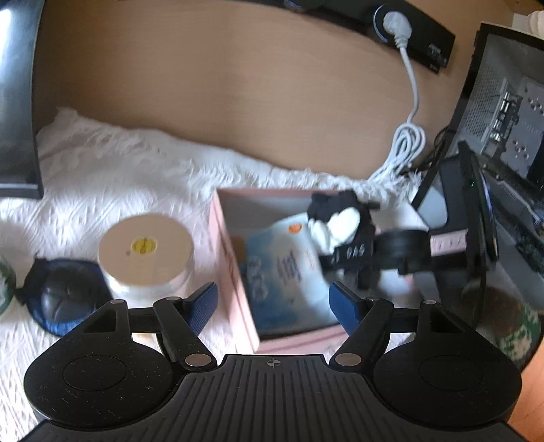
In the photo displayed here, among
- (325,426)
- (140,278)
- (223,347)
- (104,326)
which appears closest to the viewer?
(325,426)

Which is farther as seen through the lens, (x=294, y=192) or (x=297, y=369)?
(x=294, y=192)

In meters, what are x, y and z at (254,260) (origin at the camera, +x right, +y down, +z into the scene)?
(-0.022, 0.032, 0.272)

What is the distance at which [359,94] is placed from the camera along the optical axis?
32.7 cm

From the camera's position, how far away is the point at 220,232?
256mm

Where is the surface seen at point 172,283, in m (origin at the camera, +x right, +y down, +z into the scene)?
(-0.064, 0.033, 0.150)

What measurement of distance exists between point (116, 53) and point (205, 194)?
0.772ft

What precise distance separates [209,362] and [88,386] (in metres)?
0.034

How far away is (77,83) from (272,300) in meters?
0.378

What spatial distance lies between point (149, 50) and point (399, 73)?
13.86 inches

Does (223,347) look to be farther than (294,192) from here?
No

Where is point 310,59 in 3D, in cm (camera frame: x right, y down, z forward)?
(4.5, -22.4, 28.5)

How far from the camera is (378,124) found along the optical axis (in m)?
0.362

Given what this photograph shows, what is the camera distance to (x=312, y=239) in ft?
0.894

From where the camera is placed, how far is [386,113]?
1.149 feet

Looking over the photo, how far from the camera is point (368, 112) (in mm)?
348

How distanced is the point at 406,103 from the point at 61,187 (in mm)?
505

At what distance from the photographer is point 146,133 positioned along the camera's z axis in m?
0.275

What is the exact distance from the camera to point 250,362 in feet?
0.201

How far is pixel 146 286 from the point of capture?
0.464ft

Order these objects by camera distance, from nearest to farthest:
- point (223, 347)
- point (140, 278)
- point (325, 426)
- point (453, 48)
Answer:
point (325, 426) → point (140, 278) → point (223, 347) → point (453, 48)

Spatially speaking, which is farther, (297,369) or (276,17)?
(276,17)

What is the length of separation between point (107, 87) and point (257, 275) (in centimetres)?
31.4
